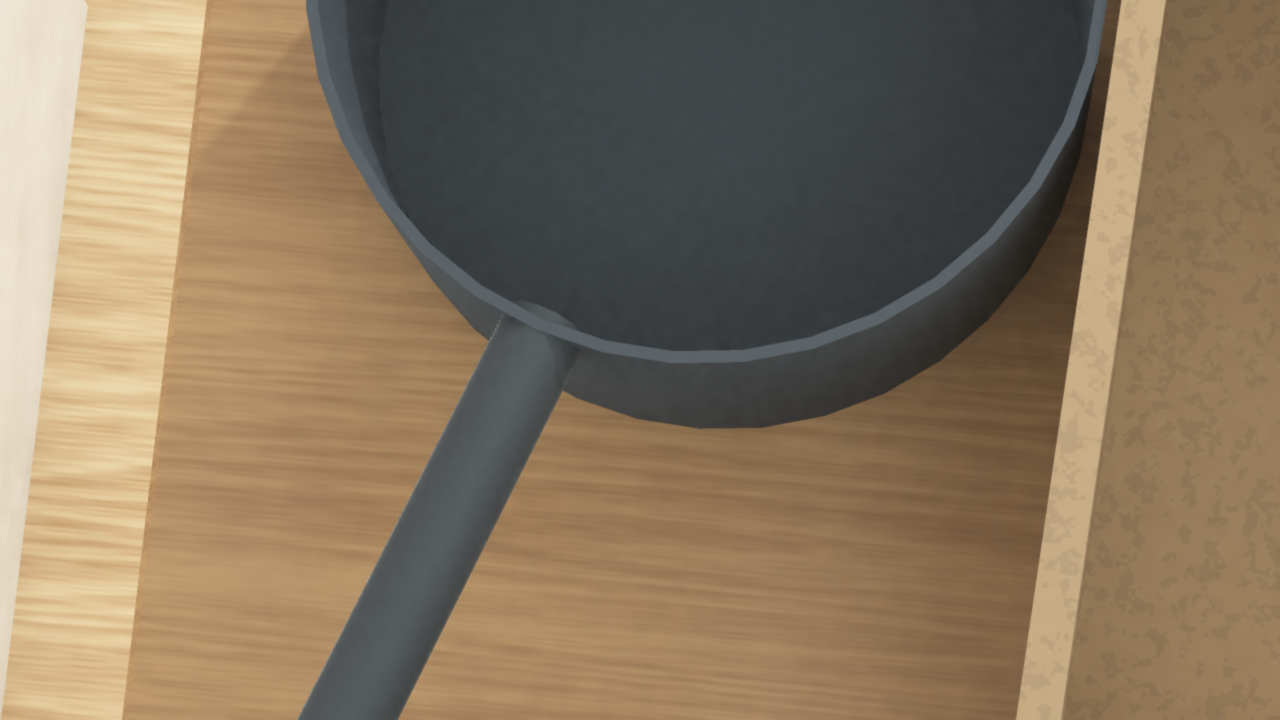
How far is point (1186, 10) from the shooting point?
1.490 metres

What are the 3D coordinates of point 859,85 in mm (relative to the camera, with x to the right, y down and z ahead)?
(59, -73, 1491)

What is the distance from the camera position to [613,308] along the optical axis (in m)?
1.484

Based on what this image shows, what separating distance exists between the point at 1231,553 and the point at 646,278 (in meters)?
0.171

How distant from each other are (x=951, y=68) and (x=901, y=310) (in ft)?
0.464

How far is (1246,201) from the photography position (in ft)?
4.854

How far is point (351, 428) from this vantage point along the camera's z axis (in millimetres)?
1487

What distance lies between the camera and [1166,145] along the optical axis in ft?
4.867

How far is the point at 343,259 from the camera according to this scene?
1.496 metres

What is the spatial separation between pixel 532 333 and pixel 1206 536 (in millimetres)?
205

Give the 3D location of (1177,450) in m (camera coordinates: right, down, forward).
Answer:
(0.142, 0.024, 1.469)

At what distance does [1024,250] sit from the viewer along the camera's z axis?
1439 mm

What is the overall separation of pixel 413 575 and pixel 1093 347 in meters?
0.174

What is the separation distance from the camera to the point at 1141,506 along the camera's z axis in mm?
1467

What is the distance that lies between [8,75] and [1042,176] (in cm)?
88.6

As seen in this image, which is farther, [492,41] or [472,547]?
[492,41]

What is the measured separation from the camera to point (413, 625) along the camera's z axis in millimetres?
1347

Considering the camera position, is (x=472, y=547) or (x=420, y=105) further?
(x=420, y=105)

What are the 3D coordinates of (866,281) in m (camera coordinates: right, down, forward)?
(0.060, -0.021, 1.481)

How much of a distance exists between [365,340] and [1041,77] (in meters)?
0.194
